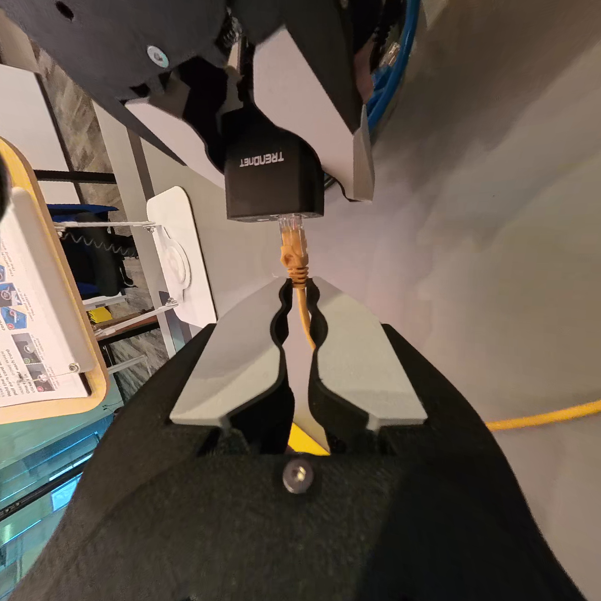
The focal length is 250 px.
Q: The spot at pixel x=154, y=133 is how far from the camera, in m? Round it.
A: around 0.12 m
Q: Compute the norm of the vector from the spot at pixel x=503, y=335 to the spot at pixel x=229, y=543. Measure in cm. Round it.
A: around 18 cm
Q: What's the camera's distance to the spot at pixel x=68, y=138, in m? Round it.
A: around 3.25 m
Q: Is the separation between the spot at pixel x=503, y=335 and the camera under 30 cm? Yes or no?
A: yes
